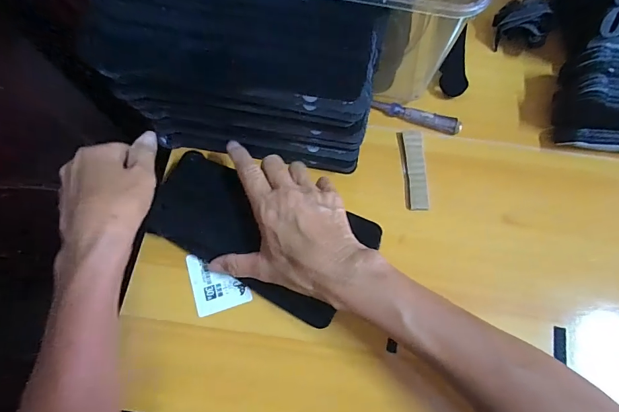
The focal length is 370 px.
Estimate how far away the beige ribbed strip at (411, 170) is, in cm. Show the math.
Endpoints: (409, 130), (420, 210)
Actual size ≈ 8.1 cm
Apparent size = sqrt((420 - 409)^2 + (210 - 130)^2) = 81 px
Distance = focal length * actual size / apparent size = 370 * 8.1 / 81 = 37.0 cm
